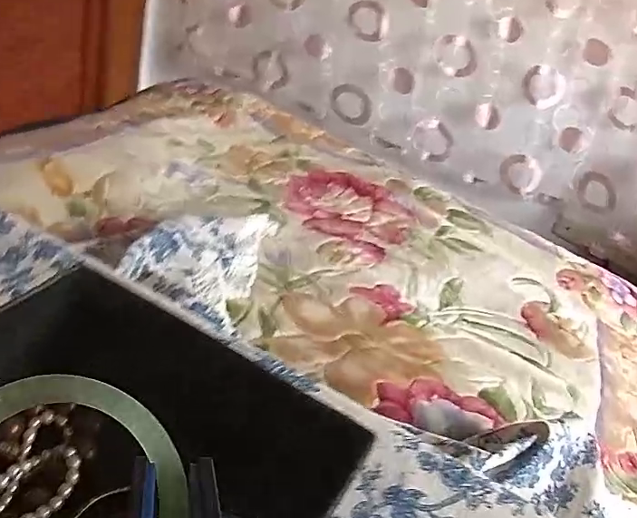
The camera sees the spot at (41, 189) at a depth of 77.8cm.
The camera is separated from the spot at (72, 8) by 107.1cm.
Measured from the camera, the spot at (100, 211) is 83.5cm away.
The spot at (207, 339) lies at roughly 18.1cm from the camera.
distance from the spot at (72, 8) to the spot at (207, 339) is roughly 117.5cm
